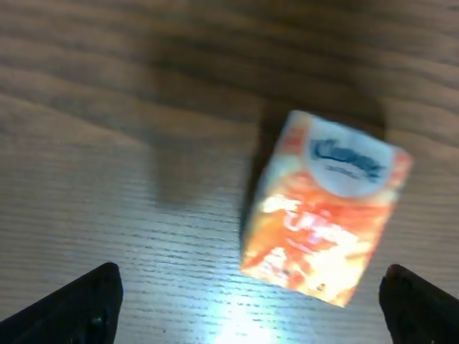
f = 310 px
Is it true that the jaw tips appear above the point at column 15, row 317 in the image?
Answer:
yes
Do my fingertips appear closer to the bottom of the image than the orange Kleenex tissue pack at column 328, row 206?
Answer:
yes
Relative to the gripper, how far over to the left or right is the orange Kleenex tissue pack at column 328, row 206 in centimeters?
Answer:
3.2 to the right
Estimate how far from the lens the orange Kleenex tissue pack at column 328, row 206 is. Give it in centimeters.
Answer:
12.3
